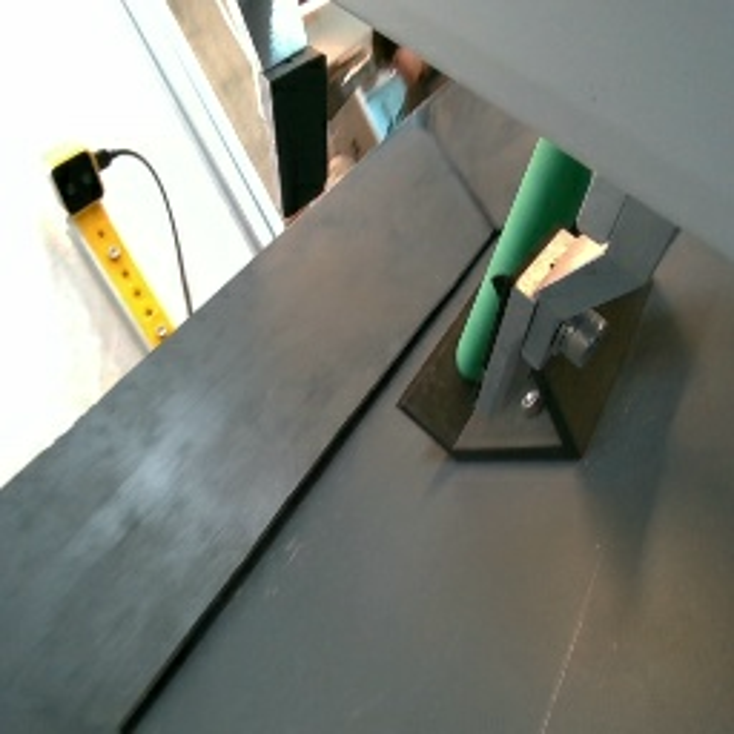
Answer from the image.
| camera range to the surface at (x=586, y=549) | 17 centimetres |
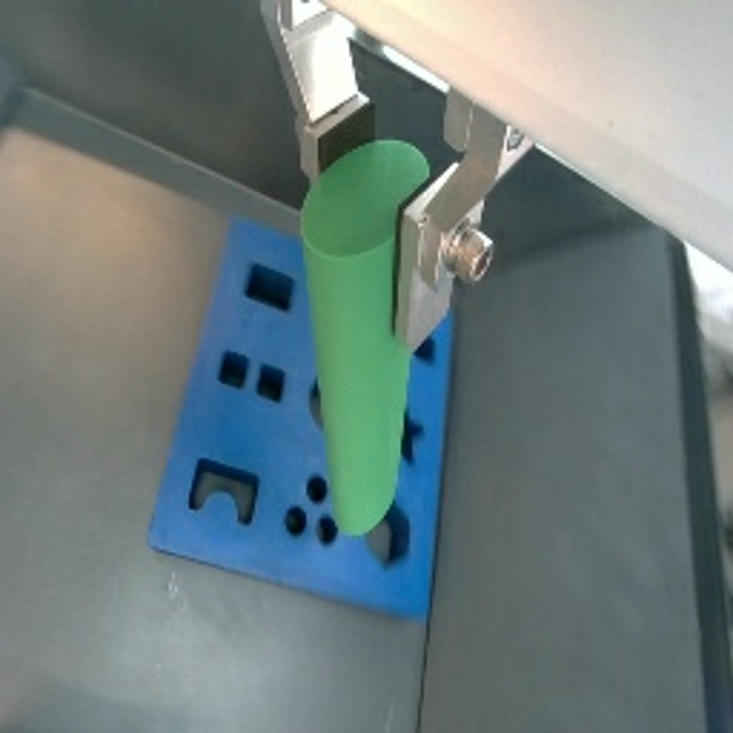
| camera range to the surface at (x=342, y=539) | 37 centimetres |
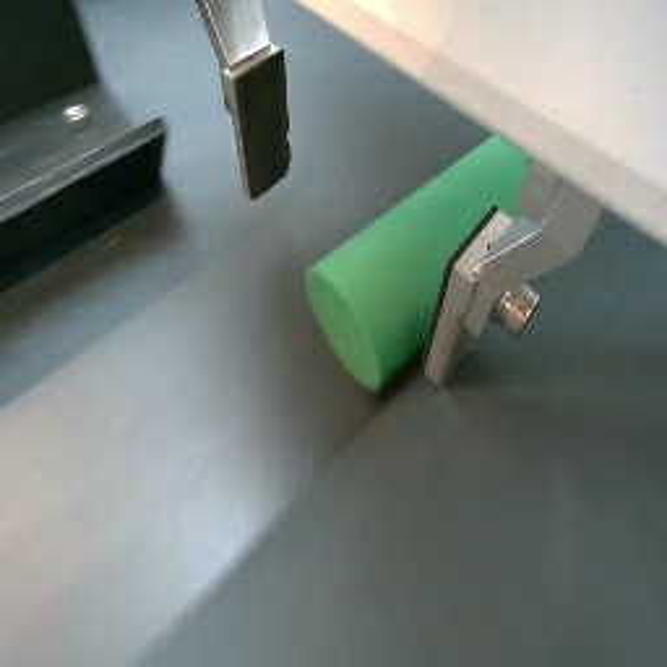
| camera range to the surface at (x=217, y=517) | 13 centimetres |
